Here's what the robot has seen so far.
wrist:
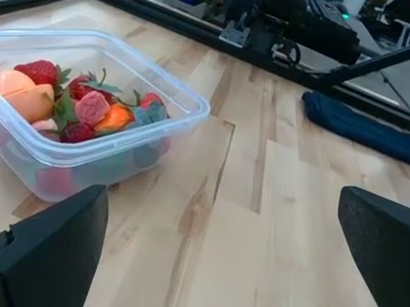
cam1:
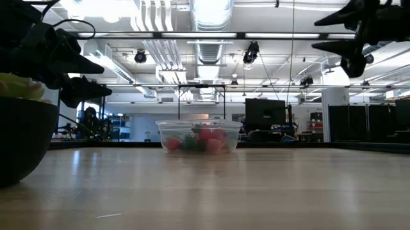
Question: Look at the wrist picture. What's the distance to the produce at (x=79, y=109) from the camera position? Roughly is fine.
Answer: I'd say 31 cm.

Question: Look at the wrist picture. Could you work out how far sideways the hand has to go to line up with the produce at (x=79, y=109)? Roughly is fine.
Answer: It's 11 cm to the left.

